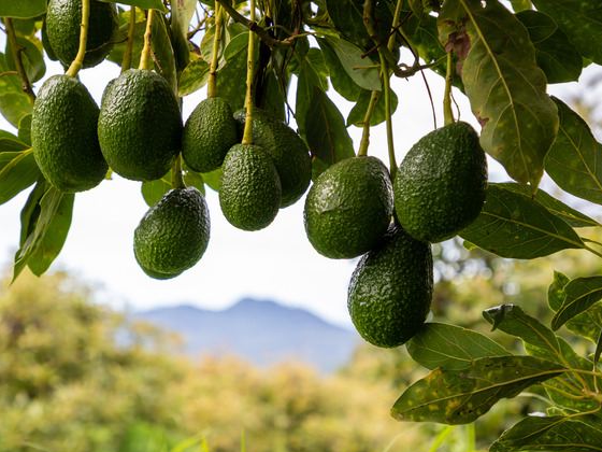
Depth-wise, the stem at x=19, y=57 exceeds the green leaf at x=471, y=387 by 114 millimeters.
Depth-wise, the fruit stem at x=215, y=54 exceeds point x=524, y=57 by 97 millimeters.
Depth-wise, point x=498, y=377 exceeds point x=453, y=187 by 97 millimeters.
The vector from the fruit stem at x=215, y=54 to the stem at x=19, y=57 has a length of 238 millimeters.
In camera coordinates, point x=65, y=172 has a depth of 644 millimeters.
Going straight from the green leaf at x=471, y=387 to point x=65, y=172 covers 410 millimeters.
